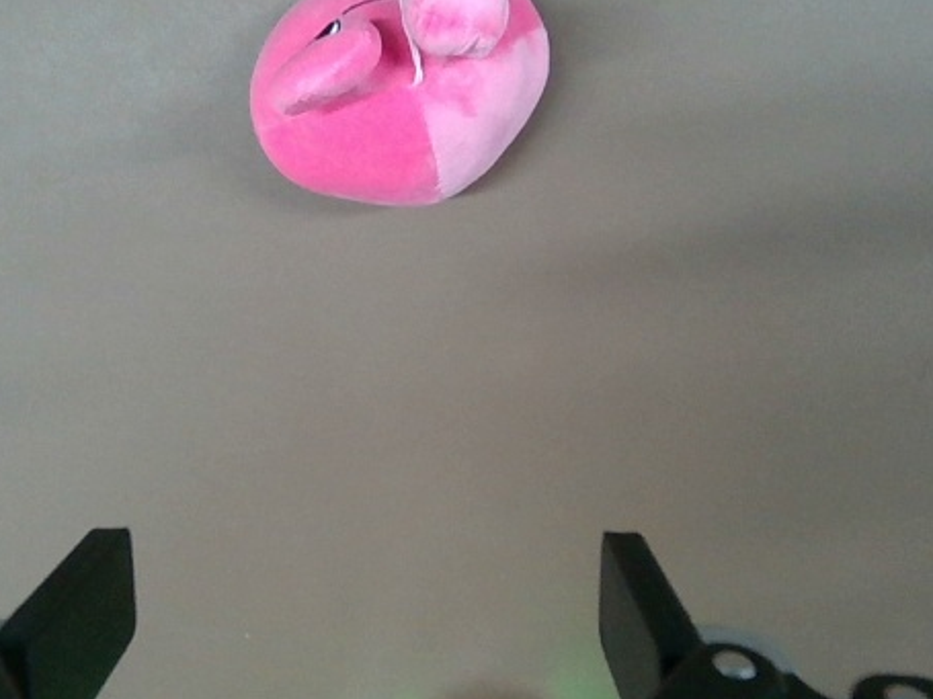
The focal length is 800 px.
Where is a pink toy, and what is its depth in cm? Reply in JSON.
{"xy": [374, 132], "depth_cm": 41.8}
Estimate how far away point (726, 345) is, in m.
0.57
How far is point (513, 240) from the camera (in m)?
0.56
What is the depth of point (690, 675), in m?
0.10
